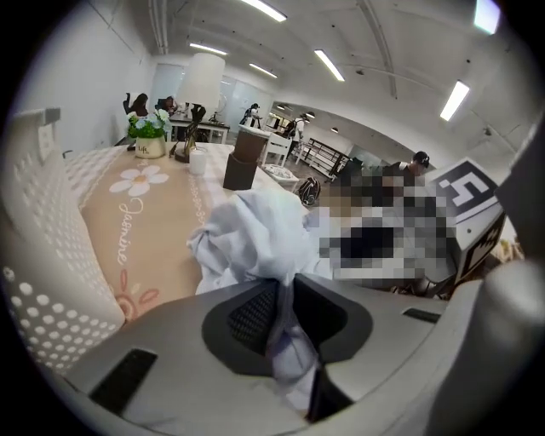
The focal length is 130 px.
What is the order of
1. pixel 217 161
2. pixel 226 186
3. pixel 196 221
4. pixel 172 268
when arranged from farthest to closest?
pixel 217 161 > pixel 226 186 > pixel 196 221 > pixel 172 268

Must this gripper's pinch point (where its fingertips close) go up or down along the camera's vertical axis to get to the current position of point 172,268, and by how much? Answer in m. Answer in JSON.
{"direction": "down", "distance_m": 0.031}

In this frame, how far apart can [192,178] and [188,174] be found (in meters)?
0.03

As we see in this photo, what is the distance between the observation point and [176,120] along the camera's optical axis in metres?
1.03

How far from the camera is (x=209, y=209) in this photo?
272mm

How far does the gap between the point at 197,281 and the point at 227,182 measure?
27.4cm

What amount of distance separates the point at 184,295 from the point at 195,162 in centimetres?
35.7

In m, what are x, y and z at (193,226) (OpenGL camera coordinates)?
(-0.176, -0.026, -0.223)

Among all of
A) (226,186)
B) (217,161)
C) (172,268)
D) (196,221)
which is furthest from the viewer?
(217,161)

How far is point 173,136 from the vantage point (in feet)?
6.07

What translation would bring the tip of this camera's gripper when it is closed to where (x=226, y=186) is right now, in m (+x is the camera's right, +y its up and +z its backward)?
(-0.173, 0.130, -0.246)

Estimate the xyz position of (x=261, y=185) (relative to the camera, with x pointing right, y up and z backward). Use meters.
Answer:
(-0.078, 0.099, -0.449)

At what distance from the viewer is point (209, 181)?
355mm

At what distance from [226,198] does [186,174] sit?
17.2 cm

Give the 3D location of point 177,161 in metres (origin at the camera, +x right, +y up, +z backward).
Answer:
(-0.394, 0.193, -0.380)

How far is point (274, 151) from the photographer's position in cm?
162.6

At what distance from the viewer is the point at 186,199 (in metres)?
0.27

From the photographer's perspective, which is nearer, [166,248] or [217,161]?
[166,248]

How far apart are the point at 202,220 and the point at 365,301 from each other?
28.7 centimetres

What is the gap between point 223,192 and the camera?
341mm

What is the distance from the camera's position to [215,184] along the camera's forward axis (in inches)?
14.01

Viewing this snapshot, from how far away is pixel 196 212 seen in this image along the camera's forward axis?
0.820 ft

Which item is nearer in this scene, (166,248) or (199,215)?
(166,248)

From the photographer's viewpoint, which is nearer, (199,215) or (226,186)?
(199,215)

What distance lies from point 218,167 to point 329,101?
4999 mm

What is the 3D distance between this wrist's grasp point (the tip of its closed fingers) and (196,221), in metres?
0.23
